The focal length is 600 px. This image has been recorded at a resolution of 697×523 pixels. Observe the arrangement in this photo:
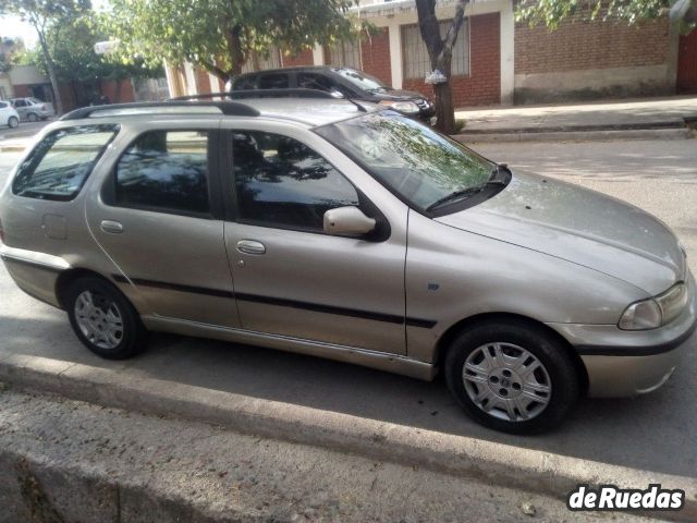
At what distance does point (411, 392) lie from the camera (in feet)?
11.3

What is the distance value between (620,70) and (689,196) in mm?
11715

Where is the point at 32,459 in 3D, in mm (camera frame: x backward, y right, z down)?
(-3049, -1600, 1000)

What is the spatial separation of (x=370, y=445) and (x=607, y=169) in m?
7.17

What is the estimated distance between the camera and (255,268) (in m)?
3.35

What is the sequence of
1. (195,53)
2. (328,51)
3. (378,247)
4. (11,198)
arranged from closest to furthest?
1. (378,247)
2. (11,198)
3. (195,53)
4. (328,51)

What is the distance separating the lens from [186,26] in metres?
11.7

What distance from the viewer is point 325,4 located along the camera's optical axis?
1268cm

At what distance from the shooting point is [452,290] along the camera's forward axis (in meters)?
2.86

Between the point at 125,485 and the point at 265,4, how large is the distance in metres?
10.6

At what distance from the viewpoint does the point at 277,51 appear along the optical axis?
21.0 m

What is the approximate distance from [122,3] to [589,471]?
13.2m

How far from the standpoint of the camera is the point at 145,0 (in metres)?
12.1

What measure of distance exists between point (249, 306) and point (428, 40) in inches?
413

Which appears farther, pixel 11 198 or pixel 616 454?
pixel 11 198

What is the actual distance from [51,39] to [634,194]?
37824mm

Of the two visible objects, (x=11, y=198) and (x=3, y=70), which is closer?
(x=11, y=198)

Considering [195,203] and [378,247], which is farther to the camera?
[195,203]

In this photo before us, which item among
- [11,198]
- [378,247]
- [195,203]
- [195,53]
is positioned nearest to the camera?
[378,247]

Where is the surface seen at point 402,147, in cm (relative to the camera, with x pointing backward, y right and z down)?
(-368, 33, -70)

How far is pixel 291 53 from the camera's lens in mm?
14016

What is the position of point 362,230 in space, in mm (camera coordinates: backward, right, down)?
(-3002, 68, -155)

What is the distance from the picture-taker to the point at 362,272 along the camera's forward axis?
120 inches
